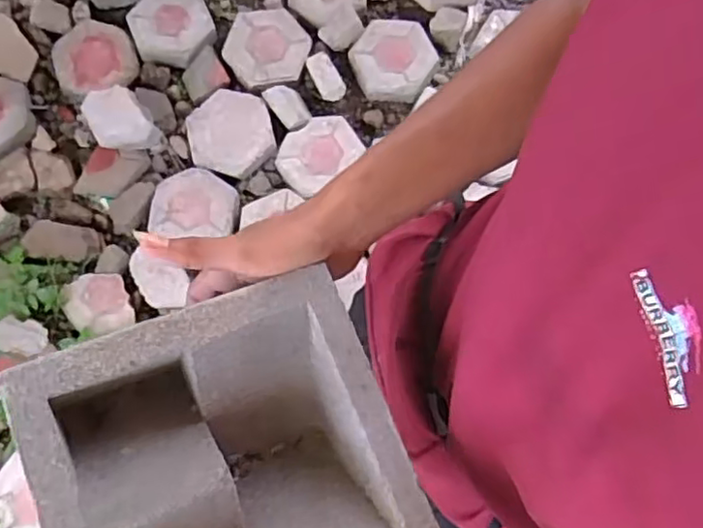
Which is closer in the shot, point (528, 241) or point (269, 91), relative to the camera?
point (528, 241)

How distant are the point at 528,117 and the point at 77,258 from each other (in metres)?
1.303

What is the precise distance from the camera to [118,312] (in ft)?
4.841

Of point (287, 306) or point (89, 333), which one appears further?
point (89, 333)

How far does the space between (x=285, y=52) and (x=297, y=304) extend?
4.399ft

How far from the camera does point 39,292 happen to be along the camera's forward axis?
1.398 metres

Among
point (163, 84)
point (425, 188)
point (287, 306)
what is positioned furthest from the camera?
point (163, 84)

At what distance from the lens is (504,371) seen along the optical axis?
35.3cm

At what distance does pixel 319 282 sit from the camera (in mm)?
413

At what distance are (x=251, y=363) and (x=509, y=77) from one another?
9.95 inches

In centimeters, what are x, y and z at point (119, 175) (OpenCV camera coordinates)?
(-55.6, -21.2, 155.5)

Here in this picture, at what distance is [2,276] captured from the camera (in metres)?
1.422

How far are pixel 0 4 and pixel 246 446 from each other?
1.614 metres

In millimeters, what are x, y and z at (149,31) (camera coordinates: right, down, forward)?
(-506, -583, 1621)

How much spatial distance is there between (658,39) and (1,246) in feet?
5.214

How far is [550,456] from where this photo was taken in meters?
0.329

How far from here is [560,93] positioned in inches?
11.23

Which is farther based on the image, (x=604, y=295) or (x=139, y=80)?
(x=139, y=80)

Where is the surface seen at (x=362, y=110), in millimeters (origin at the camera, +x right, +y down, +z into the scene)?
(28, -383, 1628)

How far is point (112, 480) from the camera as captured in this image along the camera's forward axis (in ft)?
1.215

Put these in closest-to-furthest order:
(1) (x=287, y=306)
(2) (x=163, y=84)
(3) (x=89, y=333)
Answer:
(1) (x=287, y=306)
(3) (x=89, y=333)
(2) (x=163, y=84)

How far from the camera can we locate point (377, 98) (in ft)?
5.389

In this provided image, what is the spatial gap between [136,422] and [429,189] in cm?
24.2
